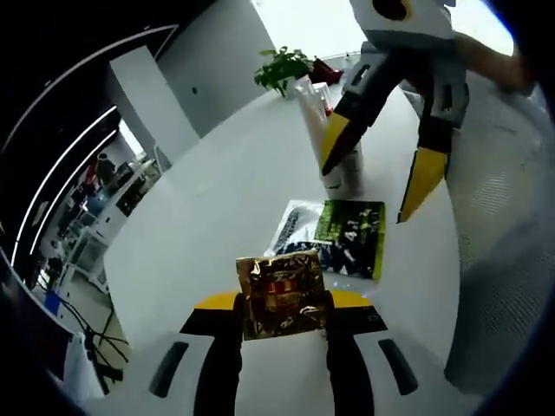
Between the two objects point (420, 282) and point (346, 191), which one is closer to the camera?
point (420, 282)

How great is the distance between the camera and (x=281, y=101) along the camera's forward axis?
95.9cm

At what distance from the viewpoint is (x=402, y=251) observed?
0.608ft

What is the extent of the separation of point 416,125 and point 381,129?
0.352 feet

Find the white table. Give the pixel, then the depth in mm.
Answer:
(207,208), 417 mm

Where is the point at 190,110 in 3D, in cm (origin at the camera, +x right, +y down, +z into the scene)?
(-177.5, -189.4, 289.9)

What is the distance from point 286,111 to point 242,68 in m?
2.208

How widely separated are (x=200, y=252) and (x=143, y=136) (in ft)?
9.435

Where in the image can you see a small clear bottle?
[350, 173]

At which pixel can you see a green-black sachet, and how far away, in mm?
(350, 235), 230 mm

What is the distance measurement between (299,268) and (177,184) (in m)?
0.698

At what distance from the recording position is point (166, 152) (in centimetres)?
225.4

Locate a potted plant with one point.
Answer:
[282,68]

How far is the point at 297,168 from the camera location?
0.386 metres

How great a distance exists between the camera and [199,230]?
0.369 meters

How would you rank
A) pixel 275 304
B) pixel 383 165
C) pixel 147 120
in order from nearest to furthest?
pixel 275 304 → pixel 383 165 → pixel 147 120

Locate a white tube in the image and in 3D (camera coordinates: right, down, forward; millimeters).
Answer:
(314,109), at (37, -109, 181)

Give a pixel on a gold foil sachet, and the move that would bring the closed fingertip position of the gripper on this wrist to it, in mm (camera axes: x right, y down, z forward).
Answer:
(282, 295), offset (3, 11, -6)

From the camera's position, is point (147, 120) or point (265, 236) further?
point (147, 120)

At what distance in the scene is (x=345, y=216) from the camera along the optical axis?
0.833 ft

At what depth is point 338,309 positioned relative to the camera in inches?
3.08

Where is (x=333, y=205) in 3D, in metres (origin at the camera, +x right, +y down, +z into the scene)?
(0.080, -0.003, 0.276)

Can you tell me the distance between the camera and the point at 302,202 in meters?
0.309
